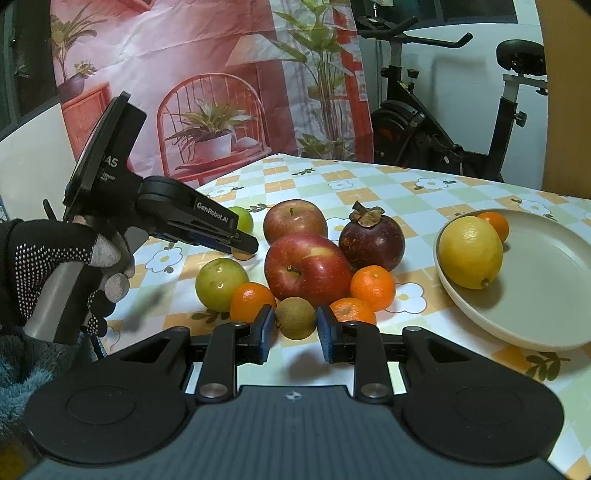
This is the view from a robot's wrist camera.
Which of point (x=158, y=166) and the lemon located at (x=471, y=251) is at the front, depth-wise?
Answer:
the lemon located at (x=471, y=251)
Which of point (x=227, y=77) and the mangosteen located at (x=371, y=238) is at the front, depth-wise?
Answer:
the mangosteen located at (x=371, y=238)
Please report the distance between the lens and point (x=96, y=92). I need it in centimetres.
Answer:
around 65.4 cm
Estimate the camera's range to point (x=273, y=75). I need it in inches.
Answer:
around 35.5 in
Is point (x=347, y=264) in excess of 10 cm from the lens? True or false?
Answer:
true
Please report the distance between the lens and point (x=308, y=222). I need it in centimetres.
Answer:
around 24.8 cm
